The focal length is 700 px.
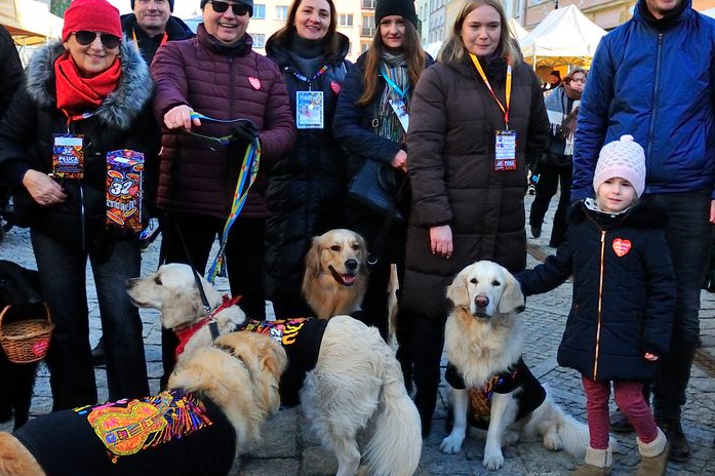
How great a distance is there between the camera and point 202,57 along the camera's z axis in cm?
369

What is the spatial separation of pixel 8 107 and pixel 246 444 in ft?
6.37

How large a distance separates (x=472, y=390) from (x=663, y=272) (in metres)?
1.08

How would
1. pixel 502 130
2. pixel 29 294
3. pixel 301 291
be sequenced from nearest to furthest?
pixel 29 294 < pixel 502 130 < pixel 301 291

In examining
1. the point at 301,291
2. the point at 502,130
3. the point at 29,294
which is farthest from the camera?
the point at 301,291

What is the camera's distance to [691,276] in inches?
131

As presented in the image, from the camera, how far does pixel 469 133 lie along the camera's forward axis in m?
3.50

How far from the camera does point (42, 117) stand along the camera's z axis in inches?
123

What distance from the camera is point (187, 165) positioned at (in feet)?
12.1

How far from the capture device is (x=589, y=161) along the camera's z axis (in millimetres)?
3531

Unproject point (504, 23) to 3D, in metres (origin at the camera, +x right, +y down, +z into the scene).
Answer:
(0.75, -1.10, 3.56)

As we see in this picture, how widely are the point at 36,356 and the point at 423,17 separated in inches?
2419

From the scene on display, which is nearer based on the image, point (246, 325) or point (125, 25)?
point (246, 325)

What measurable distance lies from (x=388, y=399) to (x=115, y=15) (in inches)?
81.7

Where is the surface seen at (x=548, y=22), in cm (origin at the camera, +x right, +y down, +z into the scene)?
(408, -462, 1490)

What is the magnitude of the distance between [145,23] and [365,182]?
7.22 feet

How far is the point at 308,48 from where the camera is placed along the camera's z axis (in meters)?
4.33

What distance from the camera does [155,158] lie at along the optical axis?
11.0 ft

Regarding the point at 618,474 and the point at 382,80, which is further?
the point at 382,80

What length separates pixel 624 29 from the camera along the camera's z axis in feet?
11.3

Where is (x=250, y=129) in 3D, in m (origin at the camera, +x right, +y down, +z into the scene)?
(-0.52, -0.53, 3.45)

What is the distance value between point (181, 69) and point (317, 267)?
52.8 inches
